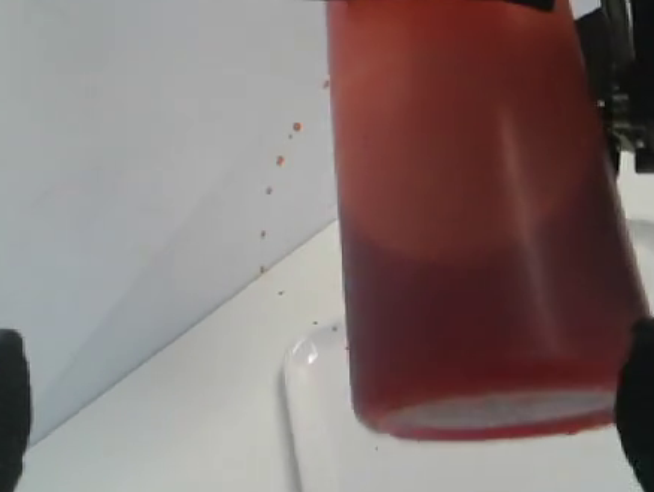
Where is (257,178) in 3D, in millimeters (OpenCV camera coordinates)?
(-47, -46, 497)

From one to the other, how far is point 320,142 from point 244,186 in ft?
0.23

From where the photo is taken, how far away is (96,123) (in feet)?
1.35

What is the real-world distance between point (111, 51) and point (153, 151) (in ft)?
0.21

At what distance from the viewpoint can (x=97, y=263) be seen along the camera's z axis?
0.43 metres

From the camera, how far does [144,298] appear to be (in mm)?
465

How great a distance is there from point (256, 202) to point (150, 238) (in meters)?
0.08

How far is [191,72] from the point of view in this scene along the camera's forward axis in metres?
0.44

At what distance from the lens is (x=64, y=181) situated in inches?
16.00

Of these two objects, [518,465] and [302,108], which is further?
[302,108]

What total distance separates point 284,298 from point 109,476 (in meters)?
0.16

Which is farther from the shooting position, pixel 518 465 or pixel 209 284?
pixel 209 284

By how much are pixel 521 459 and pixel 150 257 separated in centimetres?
24.3

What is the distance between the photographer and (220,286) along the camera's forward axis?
502 millimetres

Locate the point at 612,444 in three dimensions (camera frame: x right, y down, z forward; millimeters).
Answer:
(134, 93, 356)

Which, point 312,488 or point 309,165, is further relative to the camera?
point 309,165

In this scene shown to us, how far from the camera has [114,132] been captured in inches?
16.45

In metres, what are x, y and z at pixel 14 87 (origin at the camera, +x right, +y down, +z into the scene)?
(-0.163, -0.082, 0.379)

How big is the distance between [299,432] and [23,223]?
190mm

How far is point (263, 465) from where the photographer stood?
40.7 centimetres

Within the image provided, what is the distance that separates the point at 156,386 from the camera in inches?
18.85
